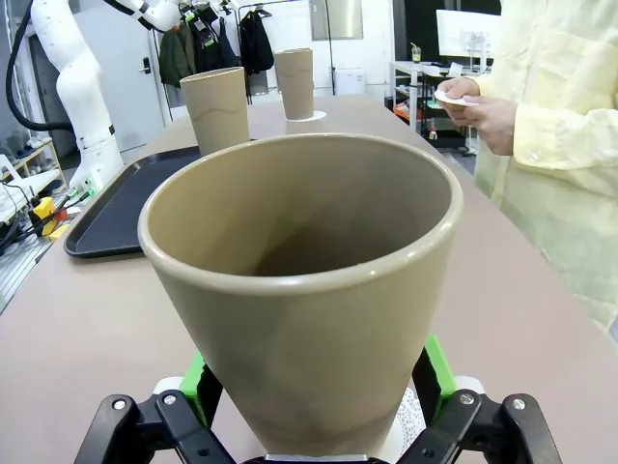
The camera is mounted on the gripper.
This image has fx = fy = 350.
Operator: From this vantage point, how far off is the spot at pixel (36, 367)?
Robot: Approximately 9.0 in
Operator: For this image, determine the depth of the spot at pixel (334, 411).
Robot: Approximately 3.5 in
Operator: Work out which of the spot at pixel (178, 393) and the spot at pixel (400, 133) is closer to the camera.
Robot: The spot at pixel (178, 393)
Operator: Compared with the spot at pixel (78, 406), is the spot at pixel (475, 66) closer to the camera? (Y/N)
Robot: N
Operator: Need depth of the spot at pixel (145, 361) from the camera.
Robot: Approximately 9.5 in
